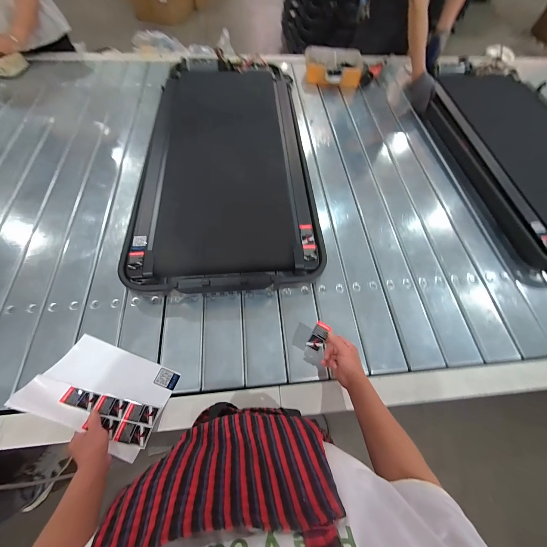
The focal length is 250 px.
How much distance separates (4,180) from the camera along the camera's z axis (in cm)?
86.9

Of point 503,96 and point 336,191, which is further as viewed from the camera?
point 503,96

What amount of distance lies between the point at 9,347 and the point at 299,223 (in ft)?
2.583

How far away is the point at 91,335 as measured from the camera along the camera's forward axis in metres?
0.619

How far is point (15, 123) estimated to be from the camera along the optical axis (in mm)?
1022

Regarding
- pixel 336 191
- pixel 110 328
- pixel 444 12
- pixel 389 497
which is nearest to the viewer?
pixel 389 497

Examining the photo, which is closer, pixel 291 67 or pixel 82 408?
pixel 82 408

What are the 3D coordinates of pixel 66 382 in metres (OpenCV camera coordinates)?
(-0.449, 0.236, 0.545)

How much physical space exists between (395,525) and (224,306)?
1.747ft

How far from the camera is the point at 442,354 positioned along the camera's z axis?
64.2cm

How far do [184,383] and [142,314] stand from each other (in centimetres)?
21.2

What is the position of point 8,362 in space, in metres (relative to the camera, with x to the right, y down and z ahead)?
(-0.623, 0.208, 0.589)

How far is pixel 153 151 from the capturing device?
85.8cm

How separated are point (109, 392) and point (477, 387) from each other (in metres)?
0.853

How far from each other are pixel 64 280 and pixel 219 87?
1011mm

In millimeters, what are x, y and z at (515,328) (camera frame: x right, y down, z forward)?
(666, 152, 692)

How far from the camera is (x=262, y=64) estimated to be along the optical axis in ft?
3.713

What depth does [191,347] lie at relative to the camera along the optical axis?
617mm

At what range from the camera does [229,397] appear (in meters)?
0.568

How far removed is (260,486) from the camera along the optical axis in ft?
0.739

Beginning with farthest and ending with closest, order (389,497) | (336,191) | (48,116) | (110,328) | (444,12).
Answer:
1. (444,12)
2. (48,116)
3. (336,191)
4. (110,328)
5. (389,497)

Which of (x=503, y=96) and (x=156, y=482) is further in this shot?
(x=503, y=96)

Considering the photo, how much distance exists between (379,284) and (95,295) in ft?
2.574
